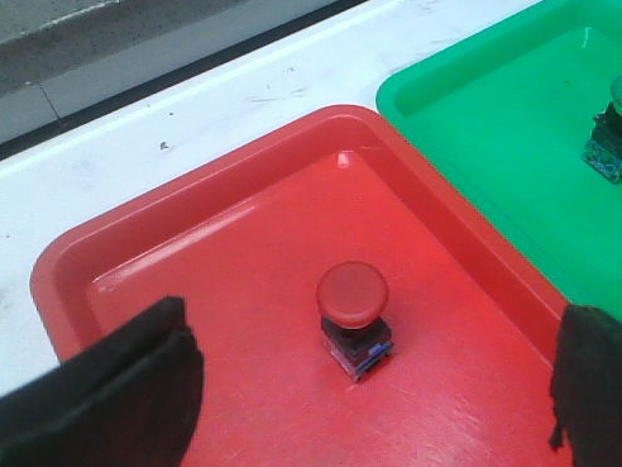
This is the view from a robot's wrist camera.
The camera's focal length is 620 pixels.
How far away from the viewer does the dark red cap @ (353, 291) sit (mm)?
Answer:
I'd say 320mm.
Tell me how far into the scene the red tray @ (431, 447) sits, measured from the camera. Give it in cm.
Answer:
Depth: 34.8cm.
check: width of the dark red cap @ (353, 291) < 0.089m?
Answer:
yes
